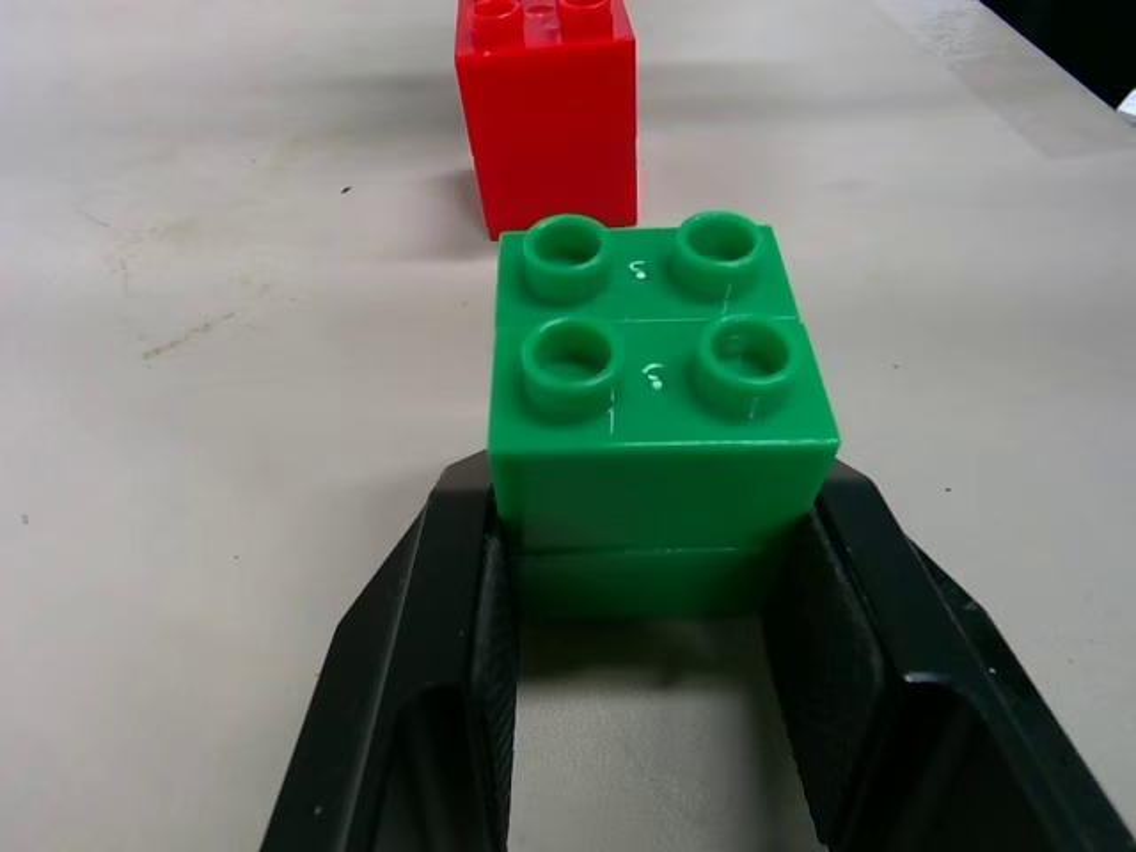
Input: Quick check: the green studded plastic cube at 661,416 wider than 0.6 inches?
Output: yes
